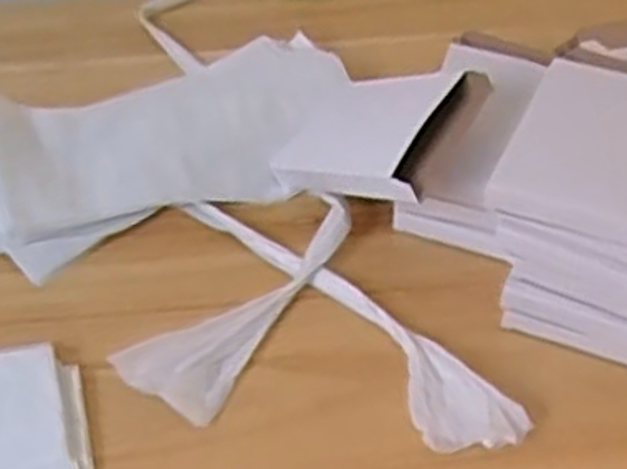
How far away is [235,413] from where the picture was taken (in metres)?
0.57

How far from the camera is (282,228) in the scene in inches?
26.23

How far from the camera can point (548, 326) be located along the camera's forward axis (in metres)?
0.59

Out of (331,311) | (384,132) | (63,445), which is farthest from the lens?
(384,132)

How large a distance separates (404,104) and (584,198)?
0.18 m

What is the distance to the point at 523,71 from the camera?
645 mm

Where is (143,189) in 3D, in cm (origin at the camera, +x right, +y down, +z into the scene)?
(-11.2, -3.0, 67.8)

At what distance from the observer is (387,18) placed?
842mm

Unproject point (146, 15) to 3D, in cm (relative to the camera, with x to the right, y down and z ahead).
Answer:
(-13.4, -17.5, 83.6)

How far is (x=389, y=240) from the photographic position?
2.180 ft

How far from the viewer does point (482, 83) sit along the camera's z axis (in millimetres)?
620

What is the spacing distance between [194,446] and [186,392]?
31 mm

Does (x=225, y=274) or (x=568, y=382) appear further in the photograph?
(x=225, y=274)

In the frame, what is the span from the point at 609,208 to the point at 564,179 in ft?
0.09

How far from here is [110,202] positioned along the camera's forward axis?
2.191ft

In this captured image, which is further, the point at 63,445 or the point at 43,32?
the point at 43,32

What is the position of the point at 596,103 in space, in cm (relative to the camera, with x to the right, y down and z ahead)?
(16.2, -7.5, 58.9)

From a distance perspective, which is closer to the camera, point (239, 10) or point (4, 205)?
point (4, 205)

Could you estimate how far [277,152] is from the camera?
696 millimetres

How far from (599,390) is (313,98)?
0.916 ft

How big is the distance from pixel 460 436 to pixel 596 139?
18.1cm

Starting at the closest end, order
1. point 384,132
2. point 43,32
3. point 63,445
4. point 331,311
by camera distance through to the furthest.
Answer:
point 63,445 → point 331,311 → point 384,132 → point 43,32

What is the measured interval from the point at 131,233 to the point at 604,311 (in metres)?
0.30
